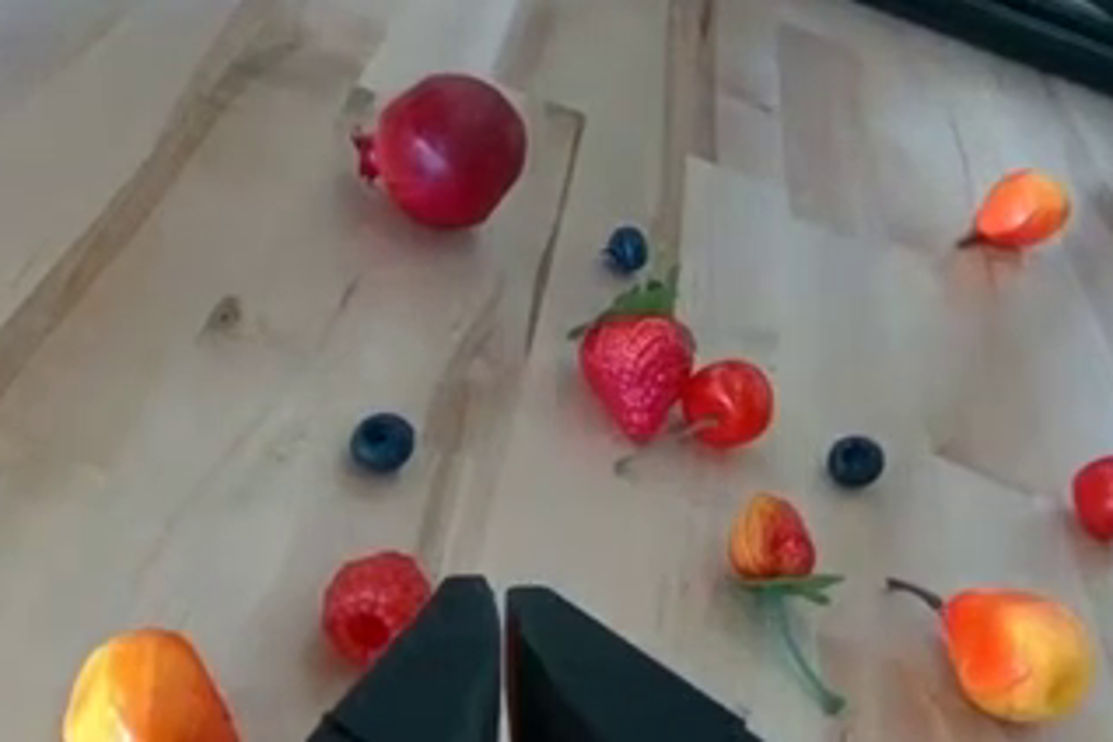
The physical width of the pomegranate comes out to 48 millimetres.
Comparing how far the pomegranate and the dark berry near (383, 432) are from the camera, the farther is the pomegranate.
